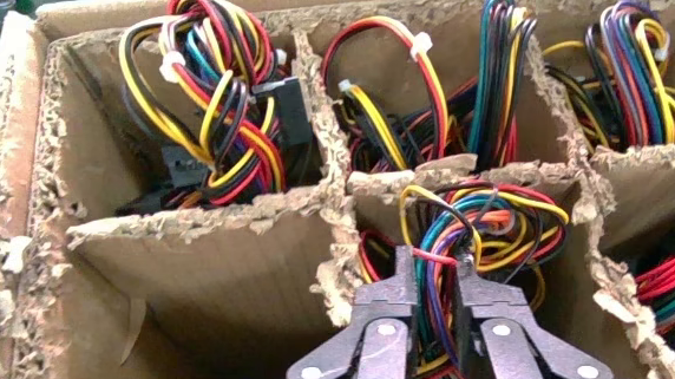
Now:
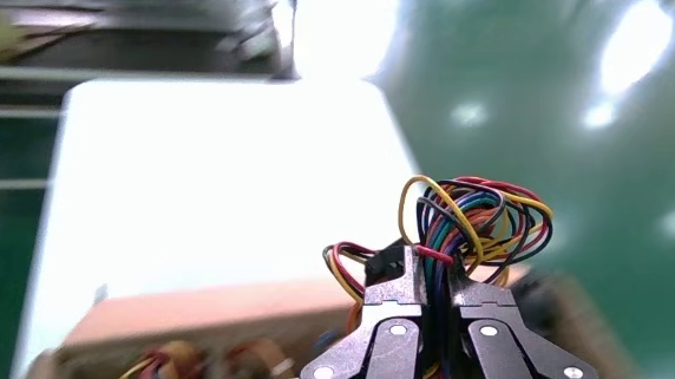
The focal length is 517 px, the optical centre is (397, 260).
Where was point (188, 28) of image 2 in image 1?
out of view
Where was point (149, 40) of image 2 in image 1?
out of view
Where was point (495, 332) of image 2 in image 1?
on the gripper
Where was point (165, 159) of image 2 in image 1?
out of view
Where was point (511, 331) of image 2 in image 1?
on the gripper
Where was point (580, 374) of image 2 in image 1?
on the gripper
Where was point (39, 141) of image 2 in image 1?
out of view
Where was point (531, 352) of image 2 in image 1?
on the gripper
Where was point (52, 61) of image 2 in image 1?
out of view
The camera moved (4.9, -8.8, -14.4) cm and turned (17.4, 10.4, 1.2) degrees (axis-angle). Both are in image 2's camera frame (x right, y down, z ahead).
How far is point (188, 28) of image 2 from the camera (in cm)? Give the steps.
Match in image 1: out of view, so can't triangulate
Depth ~ 173.8 cm
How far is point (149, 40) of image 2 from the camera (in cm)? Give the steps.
Match in image 1: out of view, so can't triangulate
Depth ~ 165.6 cm
